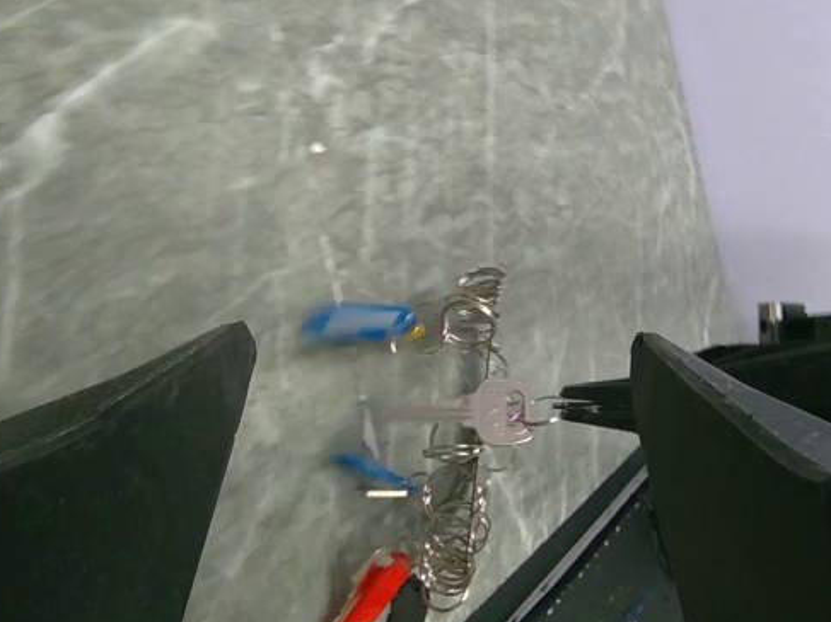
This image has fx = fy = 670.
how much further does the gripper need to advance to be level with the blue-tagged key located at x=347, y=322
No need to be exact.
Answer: The blue-tagged key located at x=347, y=322: 0.10m.
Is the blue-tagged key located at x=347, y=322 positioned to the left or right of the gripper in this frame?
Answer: left
